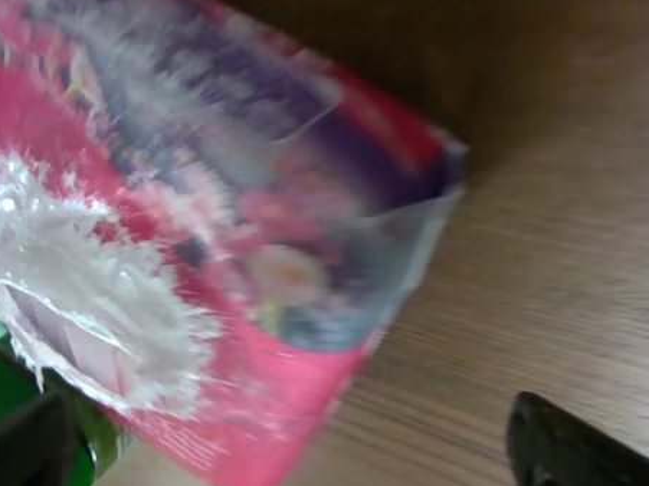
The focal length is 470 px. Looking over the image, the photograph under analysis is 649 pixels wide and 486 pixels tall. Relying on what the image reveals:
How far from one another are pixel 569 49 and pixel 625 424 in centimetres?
10.3

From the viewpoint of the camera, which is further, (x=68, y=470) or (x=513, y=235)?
(x=513, y=235)

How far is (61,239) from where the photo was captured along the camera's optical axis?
4.09 inches

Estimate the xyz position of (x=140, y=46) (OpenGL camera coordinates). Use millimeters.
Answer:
(-35, 37, -86)

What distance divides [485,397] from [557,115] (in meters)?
0.09

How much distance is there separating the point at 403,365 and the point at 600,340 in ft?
0.19

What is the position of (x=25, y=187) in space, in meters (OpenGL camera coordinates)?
(-0.070, 0.013, -0.103)

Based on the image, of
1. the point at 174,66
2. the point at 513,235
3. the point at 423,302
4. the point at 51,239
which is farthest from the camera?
the point at 423,302

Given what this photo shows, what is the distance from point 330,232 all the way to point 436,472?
132mm

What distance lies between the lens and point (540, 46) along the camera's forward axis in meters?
0.10

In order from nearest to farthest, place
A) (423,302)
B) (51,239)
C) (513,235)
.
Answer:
(51,239) < (513,235) < (423,302)

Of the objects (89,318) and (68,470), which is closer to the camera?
(68,470)

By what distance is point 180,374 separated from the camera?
4.25 inches

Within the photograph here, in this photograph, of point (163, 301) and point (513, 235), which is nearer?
point (163, 301)

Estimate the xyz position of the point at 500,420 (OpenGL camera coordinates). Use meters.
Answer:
(0.056, -0.057, -0.154)

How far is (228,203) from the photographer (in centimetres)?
8.6

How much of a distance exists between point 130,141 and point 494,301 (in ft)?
0.34

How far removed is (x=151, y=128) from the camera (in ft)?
0.28

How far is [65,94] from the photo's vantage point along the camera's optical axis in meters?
0.09

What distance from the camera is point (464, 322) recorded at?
143 millimetres

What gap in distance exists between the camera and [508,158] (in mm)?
118

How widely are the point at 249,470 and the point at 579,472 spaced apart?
0.09m

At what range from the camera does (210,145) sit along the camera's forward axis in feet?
0.27
